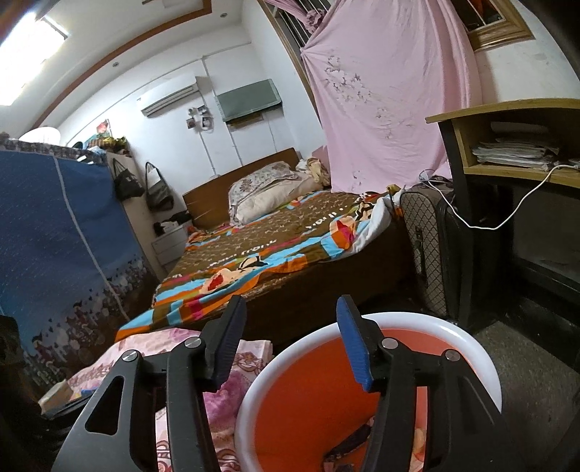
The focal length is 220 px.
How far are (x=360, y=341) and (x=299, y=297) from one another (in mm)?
609

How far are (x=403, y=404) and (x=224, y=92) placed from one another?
290.1 centimetres

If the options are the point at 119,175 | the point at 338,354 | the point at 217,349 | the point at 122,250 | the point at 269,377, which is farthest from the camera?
the point at 119,175

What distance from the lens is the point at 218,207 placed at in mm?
2408

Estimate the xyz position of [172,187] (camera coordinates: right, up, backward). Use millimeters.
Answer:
(-1352, 657, -2347)

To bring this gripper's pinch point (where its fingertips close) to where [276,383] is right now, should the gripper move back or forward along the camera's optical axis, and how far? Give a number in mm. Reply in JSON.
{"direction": "forward", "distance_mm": 109}

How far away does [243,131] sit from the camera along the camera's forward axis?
7.798 feet

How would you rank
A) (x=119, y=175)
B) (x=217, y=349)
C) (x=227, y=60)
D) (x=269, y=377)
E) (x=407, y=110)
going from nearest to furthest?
(x=217, y=349)
(x=269, y=377)
(x=407, y=110)
(x=119, y=175)
(x=227, y=60)

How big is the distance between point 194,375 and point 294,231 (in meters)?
1.080

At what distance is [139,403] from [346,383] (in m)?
0.312

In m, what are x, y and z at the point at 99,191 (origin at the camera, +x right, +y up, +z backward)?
(-1.464, 0.402, -1.252)

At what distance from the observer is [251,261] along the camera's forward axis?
950 millimetres

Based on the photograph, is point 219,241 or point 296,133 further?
point 296,133

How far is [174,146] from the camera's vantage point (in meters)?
2.241

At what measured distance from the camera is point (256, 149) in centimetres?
245.4

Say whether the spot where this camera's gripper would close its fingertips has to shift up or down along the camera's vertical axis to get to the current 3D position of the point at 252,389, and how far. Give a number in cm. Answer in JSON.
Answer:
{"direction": "down", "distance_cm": 13.7}

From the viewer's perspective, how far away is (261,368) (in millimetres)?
266

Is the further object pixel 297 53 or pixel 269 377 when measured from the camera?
pixel 297 53

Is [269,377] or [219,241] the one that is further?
[219,241]

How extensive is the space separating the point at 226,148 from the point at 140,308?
6.359 ft

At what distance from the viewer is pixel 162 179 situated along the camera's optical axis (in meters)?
2.291

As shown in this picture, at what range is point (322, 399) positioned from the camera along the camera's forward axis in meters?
0.261

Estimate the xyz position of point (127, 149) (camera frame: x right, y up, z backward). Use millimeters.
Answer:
(-1996, 1168, -2081)

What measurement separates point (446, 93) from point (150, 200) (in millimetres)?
2749

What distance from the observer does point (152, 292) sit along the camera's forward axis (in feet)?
5.241

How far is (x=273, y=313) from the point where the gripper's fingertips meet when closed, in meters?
0.567

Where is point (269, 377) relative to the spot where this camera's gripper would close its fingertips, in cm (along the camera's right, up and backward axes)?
(-2.3, -12.9, -11.0)
